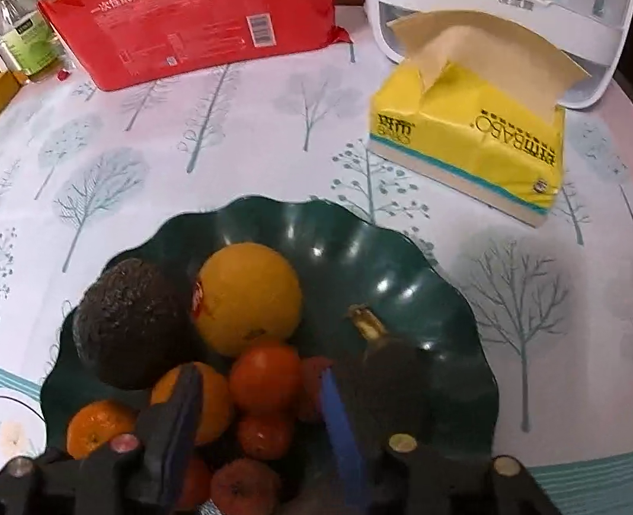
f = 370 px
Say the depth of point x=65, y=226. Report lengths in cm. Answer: 24.1 cm
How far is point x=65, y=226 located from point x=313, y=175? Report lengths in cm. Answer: 20.1 cm
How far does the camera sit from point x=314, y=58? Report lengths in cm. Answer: 32.3 cm
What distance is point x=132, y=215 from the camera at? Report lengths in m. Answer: 0.239 m
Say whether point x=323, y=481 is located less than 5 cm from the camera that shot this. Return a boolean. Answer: false
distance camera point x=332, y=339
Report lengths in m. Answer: 0.182 m
